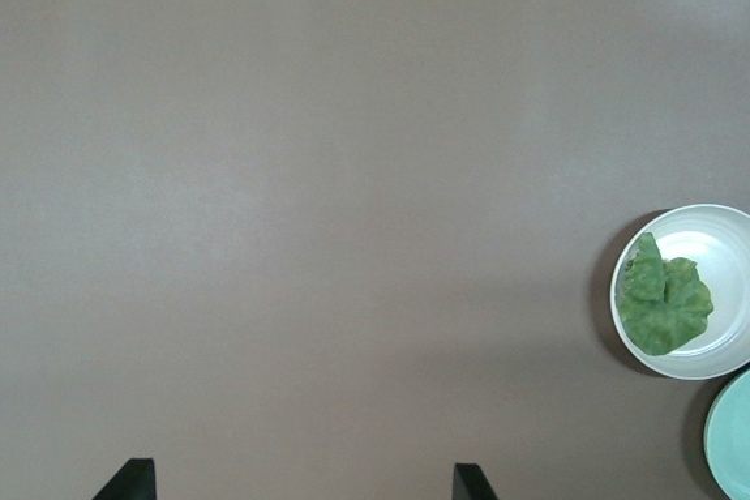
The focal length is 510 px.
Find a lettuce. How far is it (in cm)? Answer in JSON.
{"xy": [664, 303], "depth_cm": 57.0}
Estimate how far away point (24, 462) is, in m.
0.62
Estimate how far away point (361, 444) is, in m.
0.61
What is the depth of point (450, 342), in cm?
59.7
